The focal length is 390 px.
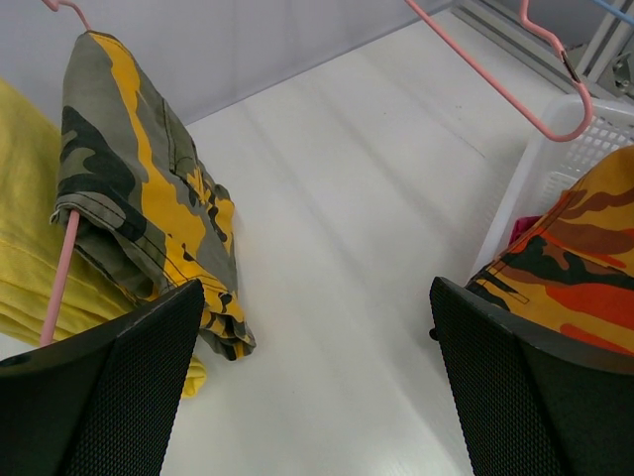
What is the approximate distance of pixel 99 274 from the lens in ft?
0.964

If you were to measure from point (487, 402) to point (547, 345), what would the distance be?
27 millimetres

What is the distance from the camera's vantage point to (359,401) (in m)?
0.425

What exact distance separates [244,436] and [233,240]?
22.8cm

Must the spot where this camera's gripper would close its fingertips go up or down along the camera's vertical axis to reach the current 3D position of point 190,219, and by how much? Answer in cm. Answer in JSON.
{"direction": "up", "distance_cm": 3.7}

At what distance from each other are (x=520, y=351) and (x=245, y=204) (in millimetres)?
520

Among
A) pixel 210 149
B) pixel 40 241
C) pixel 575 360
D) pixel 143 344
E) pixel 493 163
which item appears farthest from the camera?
pixel 210 149

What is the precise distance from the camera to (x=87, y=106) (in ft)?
0.899

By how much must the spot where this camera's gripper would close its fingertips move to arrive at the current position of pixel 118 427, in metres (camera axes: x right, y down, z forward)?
(-0.044, 0.024, -0.063)

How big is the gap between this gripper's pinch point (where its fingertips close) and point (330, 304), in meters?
0.340

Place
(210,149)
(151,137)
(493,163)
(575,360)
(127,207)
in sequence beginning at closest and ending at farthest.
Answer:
(575,360) < (127,207) < (151,137) < (493,163) < (210,149)

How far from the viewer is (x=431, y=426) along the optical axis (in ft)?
1.333

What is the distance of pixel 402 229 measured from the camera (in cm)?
52.6

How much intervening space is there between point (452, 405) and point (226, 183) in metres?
0.431

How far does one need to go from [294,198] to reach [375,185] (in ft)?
0.395

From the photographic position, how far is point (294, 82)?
69.7cm

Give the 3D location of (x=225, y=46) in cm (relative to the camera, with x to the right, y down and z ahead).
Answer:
(-15.2, -31.2, 61.6)

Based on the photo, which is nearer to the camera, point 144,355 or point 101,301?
point 144,355

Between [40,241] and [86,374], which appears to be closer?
[86,374]

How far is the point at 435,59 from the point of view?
691 millimetres

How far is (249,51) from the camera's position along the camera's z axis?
2.103ft

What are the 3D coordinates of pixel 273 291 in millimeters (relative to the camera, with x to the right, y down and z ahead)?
(-60, 65, 501)

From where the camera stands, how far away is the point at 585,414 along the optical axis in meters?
0.063

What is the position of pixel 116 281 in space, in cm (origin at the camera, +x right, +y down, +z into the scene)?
(-14.5, 2.8, 27.3)

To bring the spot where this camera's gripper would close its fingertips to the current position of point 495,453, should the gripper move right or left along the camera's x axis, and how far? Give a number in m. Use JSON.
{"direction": "right", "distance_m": 0.046}

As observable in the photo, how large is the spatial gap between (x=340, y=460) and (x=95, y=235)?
324 mm

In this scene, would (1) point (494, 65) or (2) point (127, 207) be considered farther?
(1) point (494, 65)
